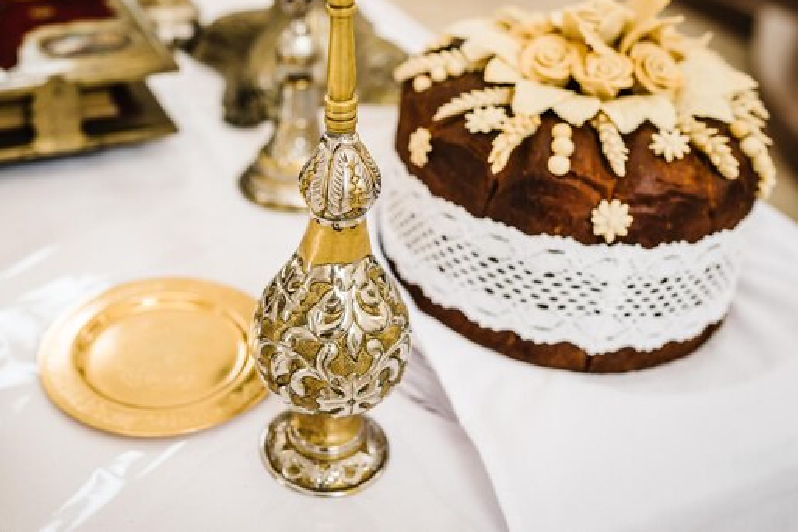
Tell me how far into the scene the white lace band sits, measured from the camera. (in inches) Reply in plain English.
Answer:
The depth is 30.1 inches.
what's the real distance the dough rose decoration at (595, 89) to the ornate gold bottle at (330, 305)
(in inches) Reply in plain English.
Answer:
Just about 8.3 inches.
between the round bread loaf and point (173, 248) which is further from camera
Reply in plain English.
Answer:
It would be point (173, 248).
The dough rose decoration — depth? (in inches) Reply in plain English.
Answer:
I'd estimate 30.4 inches.
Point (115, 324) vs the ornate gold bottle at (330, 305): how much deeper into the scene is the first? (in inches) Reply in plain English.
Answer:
Looks like 5.7 inches.
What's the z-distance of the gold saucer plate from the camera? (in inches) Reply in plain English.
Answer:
I'd estimate 31.5 inches.
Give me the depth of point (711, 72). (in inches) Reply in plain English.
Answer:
Estimated at 31.4 inches.
